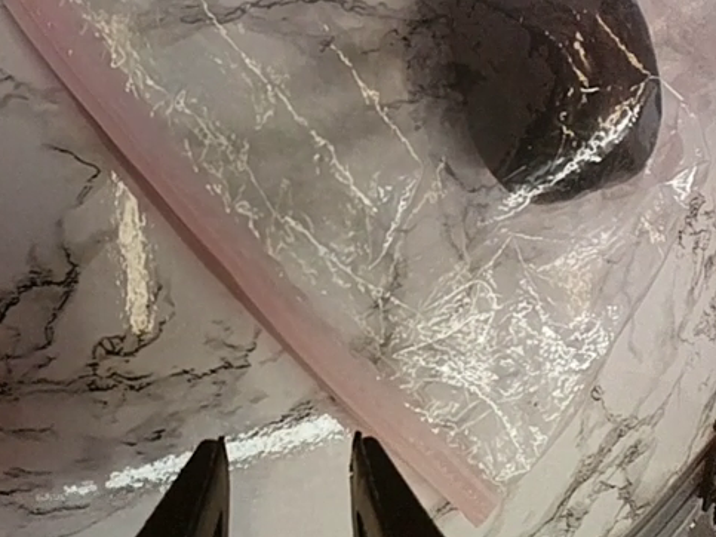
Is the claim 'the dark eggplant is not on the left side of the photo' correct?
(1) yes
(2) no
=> 1
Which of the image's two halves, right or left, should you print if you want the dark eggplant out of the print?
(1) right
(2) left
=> 2
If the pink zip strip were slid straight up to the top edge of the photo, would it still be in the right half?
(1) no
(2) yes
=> 1
